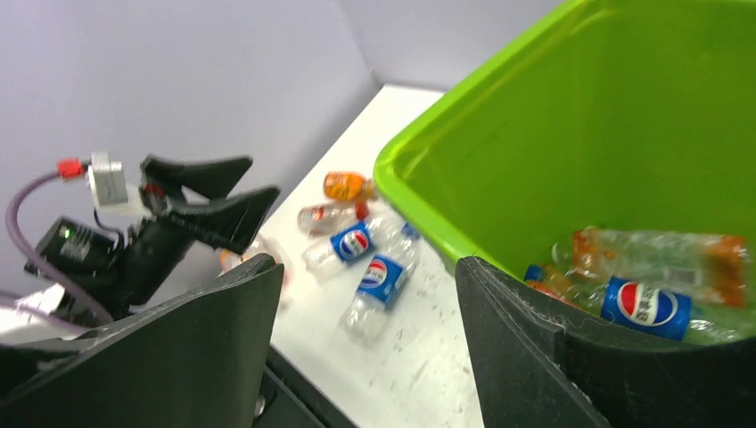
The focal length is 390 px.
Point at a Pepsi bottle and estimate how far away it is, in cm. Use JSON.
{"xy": [395, 260], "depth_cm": 72.7}
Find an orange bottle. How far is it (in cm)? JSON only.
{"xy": [348, 187], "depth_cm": 83.1}
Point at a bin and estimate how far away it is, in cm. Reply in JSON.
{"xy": [594, 129], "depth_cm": 42.4}
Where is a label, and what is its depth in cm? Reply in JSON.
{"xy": [644, 308], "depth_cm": 40.5}
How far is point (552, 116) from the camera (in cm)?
39.6
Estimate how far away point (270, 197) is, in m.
0.438
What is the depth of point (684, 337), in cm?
39.0
